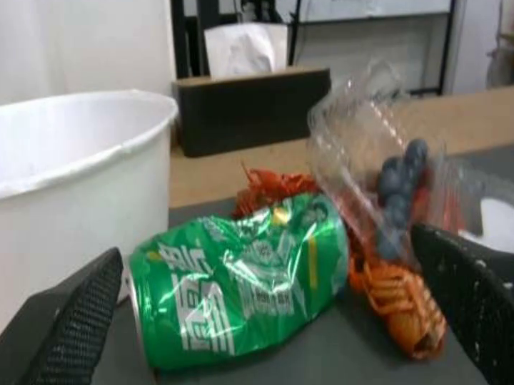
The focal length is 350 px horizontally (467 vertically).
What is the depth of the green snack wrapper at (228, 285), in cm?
21.1
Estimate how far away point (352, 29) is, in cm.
263.5
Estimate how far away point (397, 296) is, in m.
0.204
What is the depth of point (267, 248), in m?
0.217
